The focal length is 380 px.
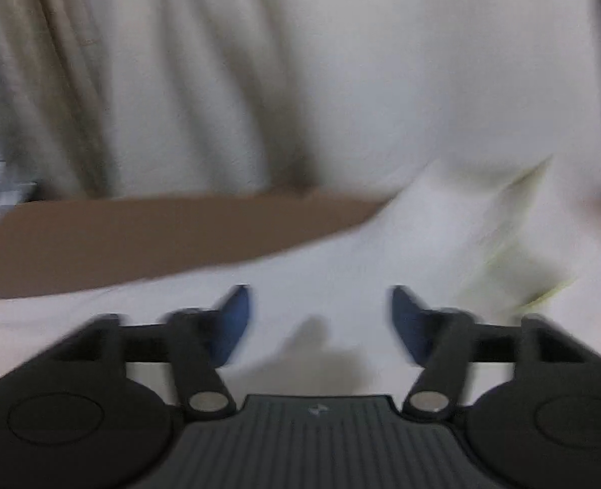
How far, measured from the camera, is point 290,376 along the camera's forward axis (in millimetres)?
209

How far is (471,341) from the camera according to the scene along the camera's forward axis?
86mm

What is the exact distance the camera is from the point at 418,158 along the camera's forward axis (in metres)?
0.467

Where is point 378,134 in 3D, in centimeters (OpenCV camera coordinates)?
(9.8, -13.8, 44.9)

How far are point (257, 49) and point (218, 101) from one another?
0.242ft

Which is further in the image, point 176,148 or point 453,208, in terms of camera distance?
point 176,148

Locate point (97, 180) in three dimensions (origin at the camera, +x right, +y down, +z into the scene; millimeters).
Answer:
(-339, -102, 549)

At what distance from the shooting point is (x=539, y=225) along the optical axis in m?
0.285

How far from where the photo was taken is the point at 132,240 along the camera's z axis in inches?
13.02

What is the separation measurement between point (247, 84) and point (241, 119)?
42mm

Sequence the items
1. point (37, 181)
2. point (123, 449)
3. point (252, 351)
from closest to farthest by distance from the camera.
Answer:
1. point (123, 449)
2. point (252, 351)
3. point (37, 181)

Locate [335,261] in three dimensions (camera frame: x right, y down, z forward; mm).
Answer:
(25, 13, 268)

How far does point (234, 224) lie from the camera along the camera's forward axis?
1.132ft

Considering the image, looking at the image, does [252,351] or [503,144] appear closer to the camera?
[252,351]

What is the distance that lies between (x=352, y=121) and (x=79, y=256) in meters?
0.345

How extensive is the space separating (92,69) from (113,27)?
81 mm

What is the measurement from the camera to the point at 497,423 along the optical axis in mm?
54

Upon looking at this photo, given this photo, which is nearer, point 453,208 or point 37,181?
point 453,208

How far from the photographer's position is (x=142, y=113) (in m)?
0.456

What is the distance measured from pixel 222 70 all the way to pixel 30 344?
1.098 ft

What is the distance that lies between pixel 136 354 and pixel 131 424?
0.030m

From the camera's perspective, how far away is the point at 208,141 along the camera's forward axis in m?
0.426

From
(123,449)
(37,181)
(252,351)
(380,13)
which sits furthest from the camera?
(37,181)
